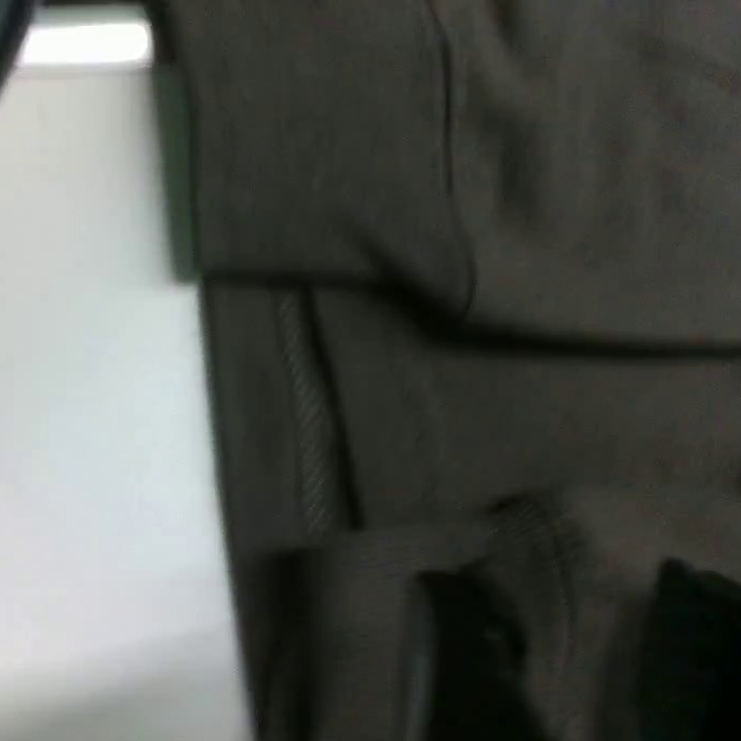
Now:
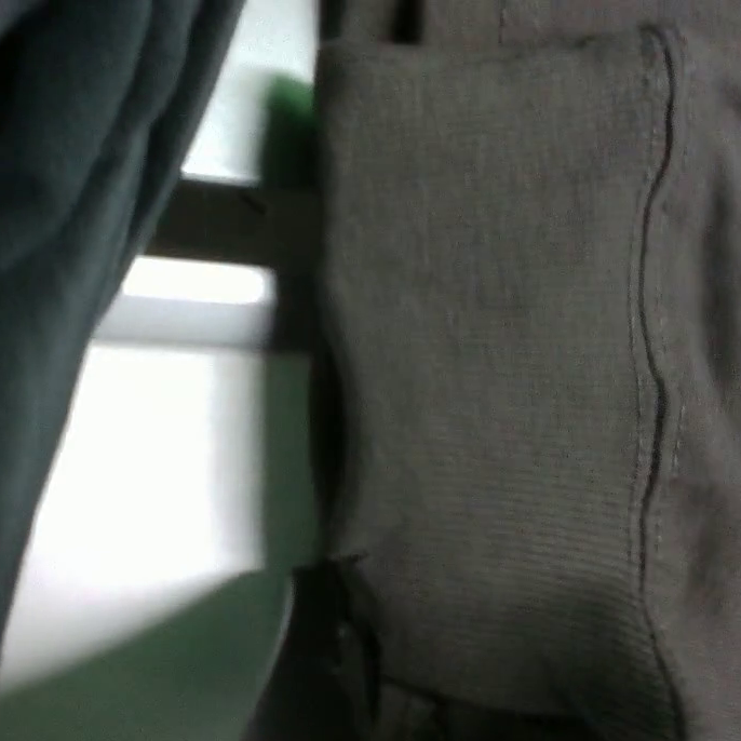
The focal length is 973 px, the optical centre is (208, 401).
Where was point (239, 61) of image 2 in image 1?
out of view
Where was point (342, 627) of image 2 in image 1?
on the gripper
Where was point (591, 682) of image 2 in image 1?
[398, 245]
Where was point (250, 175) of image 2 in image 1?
out of view
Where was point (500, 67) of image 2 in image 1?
out of view
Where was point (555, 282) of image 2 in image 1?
out of view
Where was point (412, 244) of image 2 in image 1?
out of view
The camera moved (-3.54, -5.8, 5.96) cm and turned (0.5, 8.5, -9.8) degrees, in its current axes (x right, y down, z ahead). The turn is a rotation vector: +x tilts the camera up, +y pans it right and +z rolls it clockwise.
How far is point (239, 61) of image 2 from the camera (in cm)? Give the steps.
Match in image 1: out of view, so can't triangulate
Depth ≈ 11.6 cm
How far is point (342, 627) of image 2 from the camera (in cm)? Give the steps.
Match in image 1: it moves with the camera, so can't triangulate
Depth ≈ 10.2 cm
